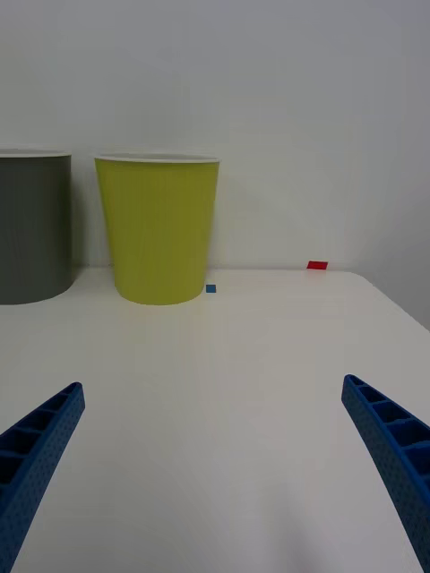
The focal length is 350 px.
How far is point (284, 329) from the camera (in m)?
0.53
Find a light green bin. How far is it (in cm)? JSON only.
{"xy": [160, 232], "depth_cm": 52.6}
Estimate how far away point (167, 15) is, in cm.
56.1
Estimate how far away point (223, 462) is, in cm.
30.8
